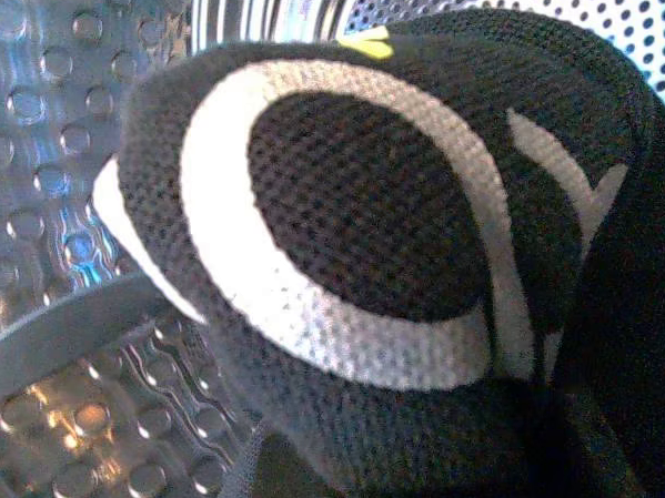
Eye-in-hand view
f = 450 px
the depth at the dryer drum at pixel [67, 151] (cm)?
31 centimetres
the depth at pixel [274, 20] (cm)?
44 centimetres
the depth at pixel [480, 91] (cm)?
6 centimetres
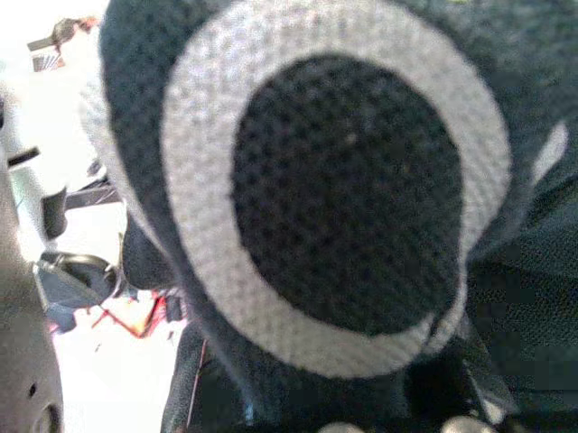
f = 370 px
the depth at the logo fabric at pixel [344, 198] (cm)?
6 centimetres
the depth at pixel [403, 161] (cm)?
6 centimetres
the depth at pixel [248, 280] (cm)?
6 centimetres
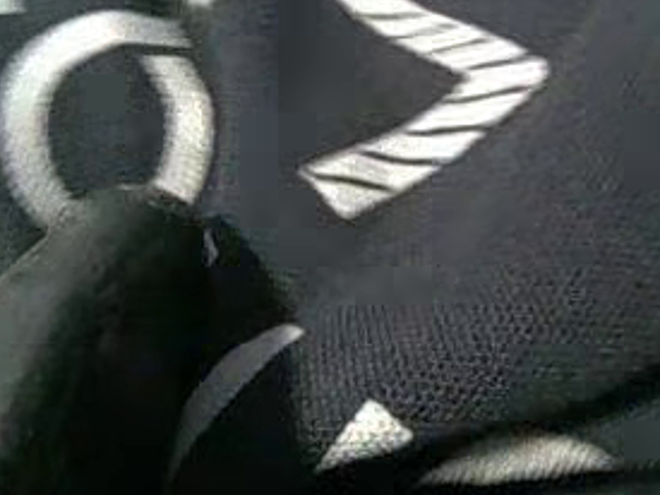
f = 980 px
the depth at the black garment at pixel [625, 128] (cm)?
10 centimetres
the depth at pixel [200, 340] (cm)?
10 centimetres
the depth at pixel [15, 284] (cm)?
8 centimetres
